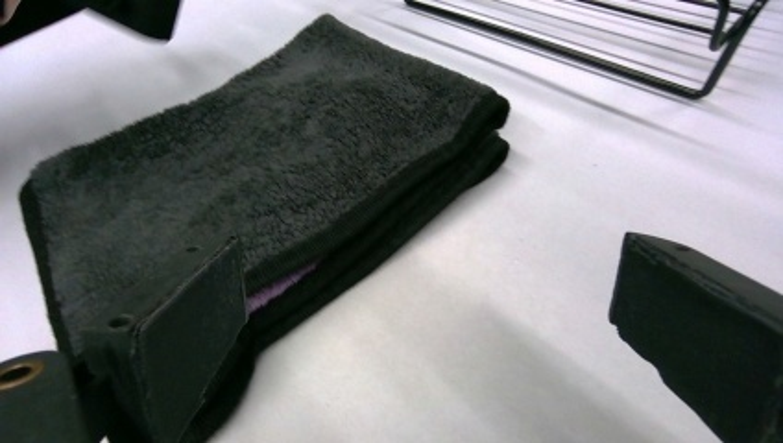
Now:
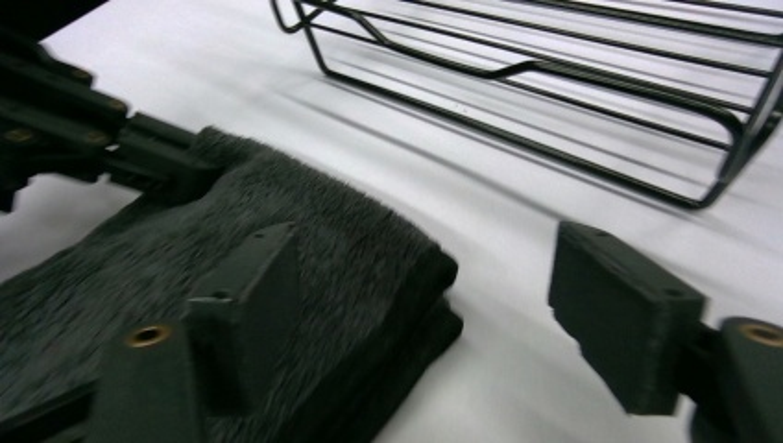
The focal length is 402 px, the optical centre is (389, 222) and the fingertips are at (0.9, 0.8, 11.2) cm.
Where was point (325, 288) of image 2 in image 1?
[409, 120]
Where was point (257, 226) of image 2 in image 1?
[360, 82]
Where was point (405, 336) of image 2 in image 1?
[465, 151]
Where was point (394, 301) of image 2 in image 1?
[462, 125]
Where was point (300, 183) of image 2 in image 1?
[390, 59]
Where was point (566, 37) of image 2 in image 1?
out of view
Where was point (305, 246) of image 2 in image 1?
[396, 95]
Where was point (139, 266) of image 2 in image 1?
[272, 100]
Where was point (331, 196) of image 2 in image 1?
[416, 66]
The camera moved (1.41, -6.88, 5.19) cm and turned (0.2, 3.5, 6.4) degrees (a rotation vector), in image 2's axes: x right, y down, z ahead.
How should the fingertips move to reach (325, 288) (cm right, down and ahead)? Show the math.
Same point in image 1: (409, 120)
Lens distortion: small
Corrected for the turn = (409, 120) rotated by (-0.2, -3.5, -6.4) degrees = (373, 121)
Shift in y = 121 - 288 = -167 px
Pixels from centre = 121 - 222 = -101 px
Depth = (focal length * move down - pixels from centre * move ahead) / shift = (402 * (-6.88) - (-101) * 5.19) / (-167) = (-2765.76 - (-524.19)) / (-167) = -2241.57 / (-167) = 13.4 cm
Right of the camera = (x - centre x) * depth / focal length = (325 - 389) * 13.4 / 402 = -2.1 cm
Down from the camera = (y - centre y) * depth / focal length = (288 - 222) * 13.4 / 402 = 2.2 cm
From the fingertips = (right, down, depth) - fingertips = (-2.1, 2.2, 13.4) - (0.9, 0.8, 11.2) = (-3.0, 1.4, 2.2) cm
Between the fingers? no
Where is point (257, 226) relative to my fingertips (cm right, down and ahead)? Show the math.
Same point in image 1: (360, 82)
Lens distortion: small
Corrected for the turn = (360, 82) rotated by (-0.2, -3.5, -6.4) degrees = (320, 88)
Shift in y = 88 - 226 = -138 px
Pixels from centre = 88 - 222 = -134 px
Depth = (focal length * move down - pixels from centre * move ahead) / shift = (402 * (-6.88) - (-134) * 5.19) / (-138) = (-2765.76 - (-695.46)) / (-138) = -2070.3 / (-138) = 15.0 cm
Right of the camera = (x - centre x) * depth / focal length = (257 - 389) * 15.0 / 402 = -4.9 cm
Down from the camera = (y - centre y) * depth / focal length = (226 - 222) * 15.0 / 402 = 0.1 cm
From the fingertips = (right, down, depth) - fingertips = (-4.9, 0.1, 15.0) - (0.9, 0.8, 11.2) = (-5.8, -0.7, 3.8) cm
Between the fingers? no
